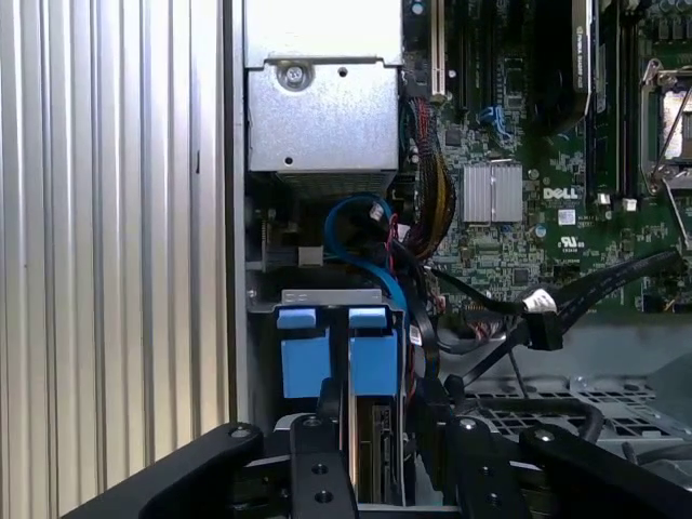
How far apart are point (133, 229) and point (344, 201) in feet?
0.643

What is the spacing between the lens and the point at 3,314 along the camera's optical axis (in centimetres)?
34.4

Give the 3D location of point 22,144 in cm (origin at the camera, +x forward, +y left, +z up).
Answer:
(33.8, 26.0, 9.6)

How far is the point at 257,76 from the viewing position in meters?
0.176

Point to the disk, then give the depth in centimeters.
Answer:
[374,362], 18.9 centimeters

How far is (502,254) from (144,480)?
29.1 cm

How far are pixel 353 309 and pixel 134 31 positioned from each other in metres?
0.308

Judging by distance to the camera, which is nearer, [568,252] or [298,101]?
[298,101]

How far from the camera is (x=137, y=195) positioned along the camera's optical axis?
0.341 meters

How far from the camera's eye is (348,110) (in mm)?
177

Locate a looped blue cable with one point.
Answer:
[353, 210]

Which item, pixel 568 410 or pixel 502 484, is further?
pixel 568 410

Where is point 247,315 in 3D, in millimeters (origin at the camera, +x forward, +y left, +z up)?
(181, 42, -22)

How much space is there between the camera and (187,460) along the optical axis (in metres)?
0.093

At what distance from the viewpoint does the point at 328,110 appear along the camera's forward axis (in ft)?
0.581

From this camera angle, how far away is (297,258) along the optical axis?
0.219 metres

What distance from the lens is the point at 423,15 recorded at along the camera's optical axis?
311mm

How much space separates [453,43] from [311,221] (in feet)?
0.591

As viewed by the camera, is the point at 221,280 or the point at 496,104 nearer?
the point at 496,104
